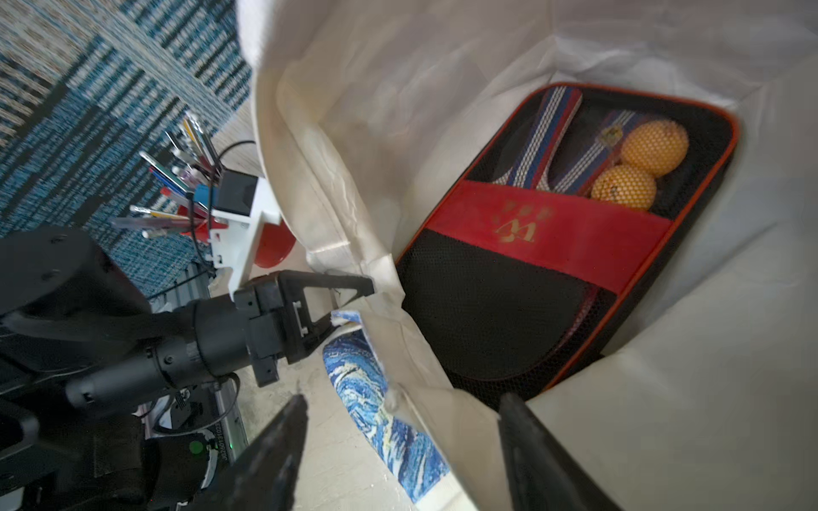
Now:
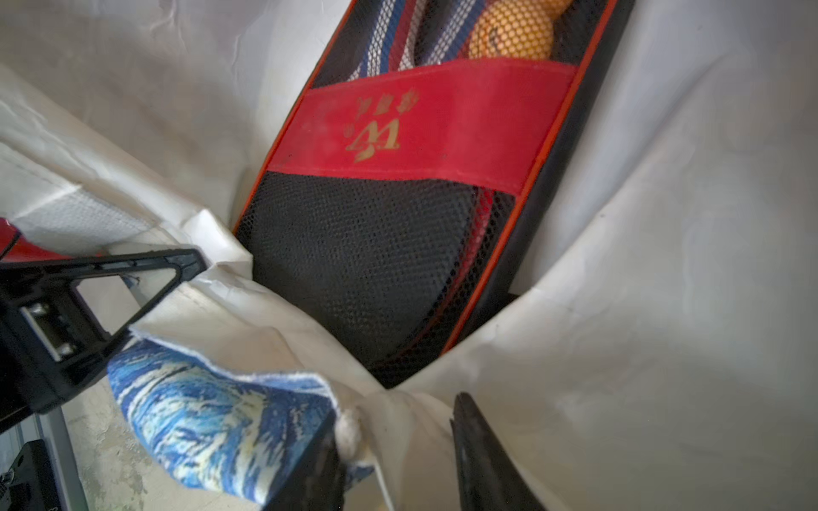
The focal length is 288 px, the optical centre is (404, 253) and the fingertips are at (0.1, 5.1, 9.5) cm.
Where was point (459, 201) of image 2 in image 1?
[574, 288]
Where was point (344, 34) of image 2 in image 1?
[494, 147]
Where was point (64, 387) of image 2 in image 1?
[301, 352]
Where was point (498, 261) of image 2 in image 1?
[598, 334]
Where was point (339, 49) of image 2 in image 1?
[489, 156]
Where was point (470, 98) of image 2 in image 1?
[592, 225]
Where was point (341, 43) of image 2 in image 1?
[491, 152]
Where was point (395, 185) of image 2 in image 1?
[527, 266]
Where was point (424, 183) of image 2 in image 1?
[550, 271]
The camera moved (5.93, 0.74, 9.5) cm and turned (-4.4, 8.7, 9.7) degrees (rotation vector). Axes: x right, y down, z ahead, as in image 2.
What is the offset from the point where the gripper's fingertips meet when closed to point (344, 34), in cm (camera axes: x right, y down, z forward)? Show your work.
Same point in image 1: (494, 147)
Lens distortion: small
With the camera's turn undone = (494, 147) rotated by (4.4, -8.7, -9.7) degrees = (429, 115)
Disparity in x = 429 - 344 = 85 px
Pixels from centre = 429 - 404 = 25 px
Depth = (focal length * move right - pixels from centre * move ahead) / disparity = (288 * 5.93 - 25 * 9.5) / 85 = (1707.84 - 237.5) / 85 = 1470.34 / 85 = 17.3 cm
Right of the camera: about -3.6 cm
Down from the camera: about -12.3 cm
From the fingertips = (right, down, depth) - fingertips = (-3.6, -12.3, 17.3) - (0.1, 5.1, 9.5) = (-3.7, -17.4, 7.8) cm
Between the fingers? no
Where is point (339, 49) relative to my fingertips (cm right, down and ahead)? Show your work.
Same point in image 1: (489, 156)
Lens distortion: small
With the camera's turn undone = (489, 156) rotated by (4.4, -8.7, -9.7) degrees = (426, 124)
Disparity in x = 426 - 339 = 87 px
Pixels from centre = 426 - 404 = 22 px
Depth = (focal length * move right - pixels from centre * move ahead) / disparity = (288 * 5.93 - 22 * 9.5) / 87 = (1707.84 - 209) / 87 = 1498.84 / 87 = 17.2 cm
Right of the camera: about -3.9 cm
Down from the camera: about -11.4 cm
From the fingertips = (right, down, depth) - fingertips = (-3.9, -11.4, 17.2) - (0.1, 5.1, 9.5) = (-4.0, -16.5, 7.7) cm
Between the fingers? no
